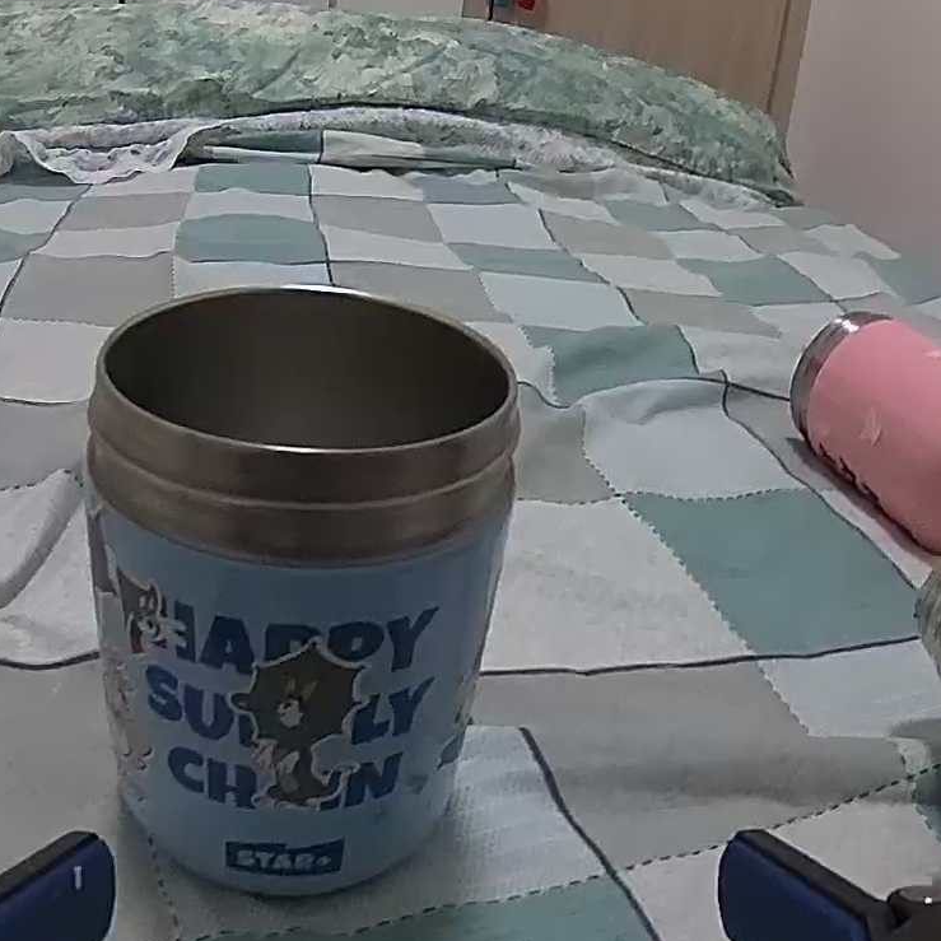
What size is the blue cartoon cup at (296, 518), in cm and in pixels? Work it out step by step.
Real size ~ 13.0 cm
Edges: (271, 895), (312, 286)
Size in pixels = sqrt((312 - 271)**2 + (895 - 286)**2) = 610 px
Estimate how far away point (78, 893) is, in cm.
12.4
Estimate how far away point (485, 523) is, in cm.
16.5
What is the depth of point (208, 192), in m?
0.729
